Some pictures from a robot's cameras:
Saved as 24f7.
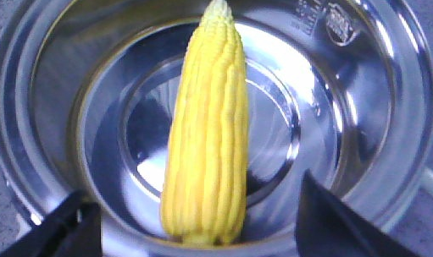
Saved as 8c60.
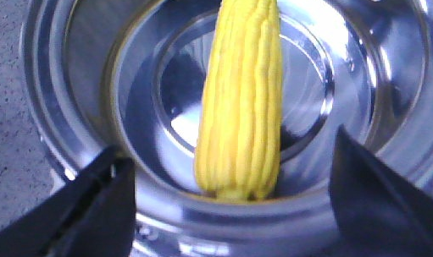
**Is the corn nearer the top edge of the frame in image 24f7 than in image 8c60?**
no

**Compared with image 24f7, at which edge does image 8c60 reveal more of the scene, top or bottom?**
bottom

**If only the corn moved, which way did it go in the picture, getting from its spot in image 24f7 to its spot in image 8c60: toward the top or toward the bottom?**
toward the top

